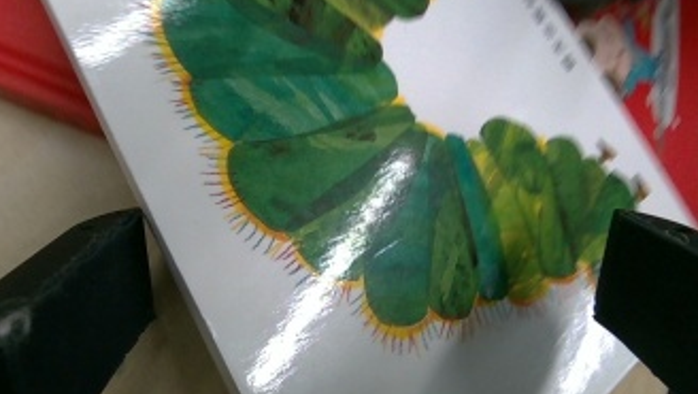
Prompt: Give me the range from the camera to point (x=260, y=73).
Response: 8.8 cm

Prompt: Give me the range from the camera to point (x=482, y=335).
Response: 9.1 cm

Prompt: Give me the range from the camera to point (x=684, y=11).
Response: 18.6 cm

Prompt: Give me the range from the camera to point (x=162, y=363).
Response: 10.1 cm

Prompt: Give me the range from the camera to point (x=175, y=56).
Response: 8.3 cm

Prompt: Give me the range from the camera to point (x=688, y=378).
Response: 7.2 cm

